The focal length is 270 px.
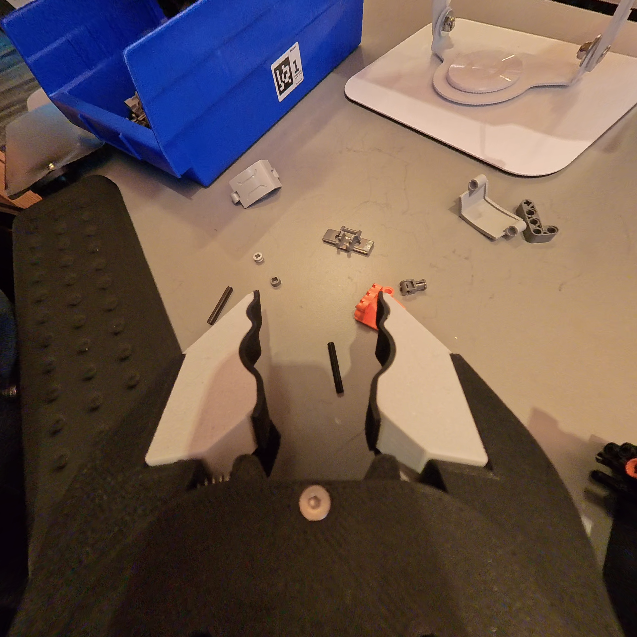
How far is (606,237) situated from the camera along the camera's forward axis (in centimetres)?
17.1

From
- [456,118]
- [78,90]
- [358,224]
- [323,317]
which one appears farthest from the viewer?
[78,90]

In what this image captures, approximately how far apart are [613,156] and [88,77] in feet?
1.611

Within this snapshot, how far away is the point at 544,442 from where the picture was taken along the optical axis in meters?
0.133

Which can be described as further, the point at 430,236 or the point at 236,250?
the point at 236,250

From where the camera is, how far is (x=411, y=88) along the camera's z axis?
0.262 meters

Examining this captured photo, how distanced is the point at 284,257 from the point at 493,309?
0.147m

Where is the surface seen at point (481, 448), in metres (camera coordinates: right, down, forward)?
(0.038, 0.031, 0.063)

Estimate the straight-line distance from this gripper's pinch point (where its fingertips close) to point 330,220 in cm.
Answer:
9.0

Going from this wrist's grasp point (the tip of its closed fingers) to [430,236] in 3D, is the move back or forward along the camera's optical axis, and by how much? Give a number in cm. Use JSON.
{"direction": "forward", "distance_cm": 4.1}

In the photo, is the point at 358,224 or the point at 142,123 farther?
the point at 142,123

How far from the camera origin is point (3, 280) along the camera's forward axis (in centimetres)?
23.0

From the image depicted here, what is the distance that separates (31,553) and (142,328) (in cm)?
12.2

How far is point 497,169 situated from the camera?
208 millimetres

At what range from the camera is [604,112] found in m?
0.208

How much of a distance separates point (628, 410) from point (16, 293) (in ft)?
1.321

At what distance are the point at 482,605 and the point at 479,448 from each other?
0.030m

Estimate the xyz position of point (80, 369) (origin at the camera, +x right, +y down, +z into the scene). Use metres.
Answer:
(-0.153, 0.033, 0.171)

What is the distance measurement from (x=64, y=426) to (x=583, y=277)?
32.2 cm

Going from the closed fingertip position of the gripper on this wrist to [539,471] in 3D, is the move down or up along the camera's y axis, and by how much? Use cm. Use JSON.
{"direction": "down", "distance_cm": 4.9}

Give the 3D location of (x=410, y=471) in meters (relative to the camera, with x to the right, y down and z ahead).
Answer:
(0.023, 0.039, 0.067)

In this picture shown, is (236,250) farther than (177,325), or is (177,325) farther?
(236,250)

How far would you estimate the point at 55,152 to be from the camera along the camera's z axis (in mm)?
293

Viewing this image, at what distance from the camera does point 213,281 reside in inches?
8.27

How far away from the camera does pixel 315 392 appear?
0.162m

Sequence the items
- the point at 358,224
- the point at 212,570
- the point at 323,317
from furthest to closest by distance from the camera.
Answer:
1. the point at 358,224
2. the point at 323,317
3. the point at 212,570

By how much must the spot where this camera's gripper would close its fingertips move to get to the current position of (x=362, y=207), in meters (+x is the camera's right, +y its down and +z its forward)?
(0.035, -0.074, 0.063)
